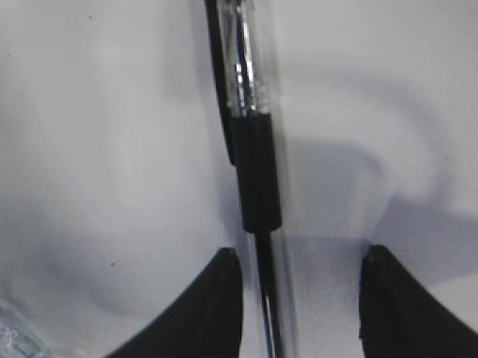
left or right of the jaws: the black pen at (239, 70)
left

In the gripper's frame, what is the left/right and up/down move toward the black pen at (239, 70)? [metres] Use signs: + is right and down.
(-0.014, -0.048)

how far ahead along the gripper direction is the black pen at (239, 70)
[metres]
0.011

